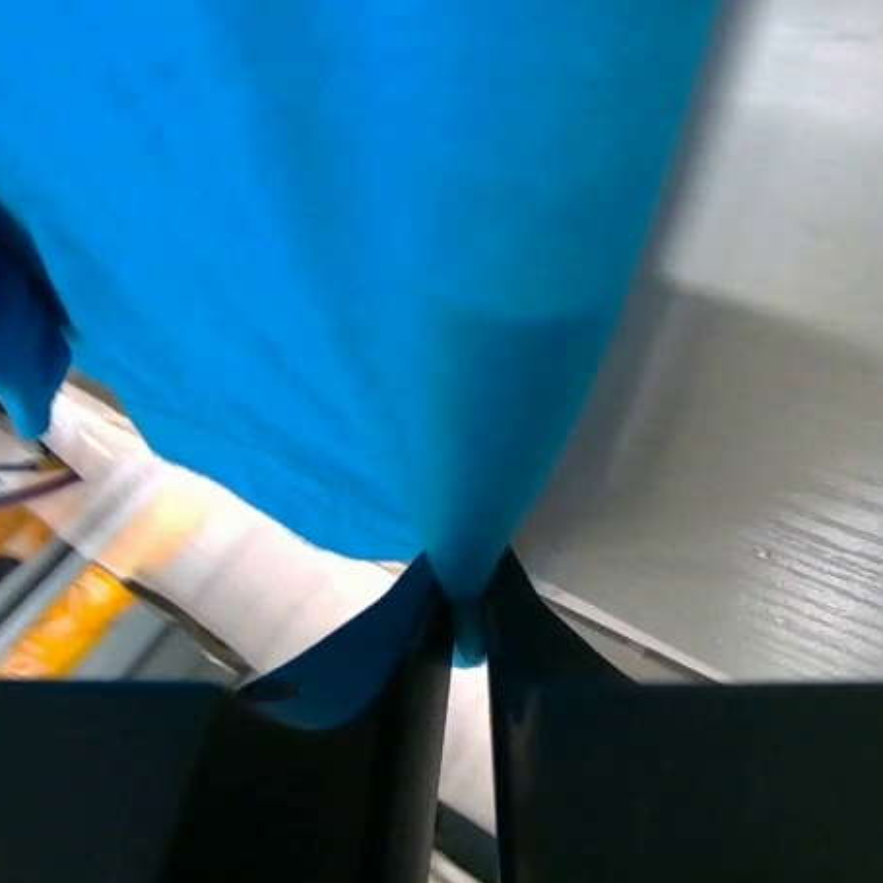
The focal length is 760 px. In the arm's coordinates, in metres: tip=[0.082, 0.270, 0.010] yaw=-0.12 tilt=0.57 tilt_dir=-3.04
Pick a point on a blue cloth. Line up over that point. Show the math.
Blue cloth: at (330, 222)
Where the gripper would land: (473, 545)
Gap right in the image: about -0.018 m
Gap up in the image: about 0.071 m
Image right, in the arm's axes = (cos(yaw), sin(yaw)) = (cos(-0.12), sin(-0.12)) = (0.993, -0.120)
Image up, in the arm's axes = (-sin(yaw), cos(yaw)) = (0.120, 0.993)
Move = gap right * image right + gap up * image up = -0.018 * (0.993, -0.120) + 0.071 * (0.120, 0.993) = (-0.009, 0.073) m
Target = tip + move = (0.082, 0.270) + (-0.009, 0.073) = (0.073, 0.343) m
Length of the move = sqrt((-0.009)^2 + 0.073^2) = 0.074 m
Lined up already (within 0.02 m)? 0.074 >= 0.02, so no
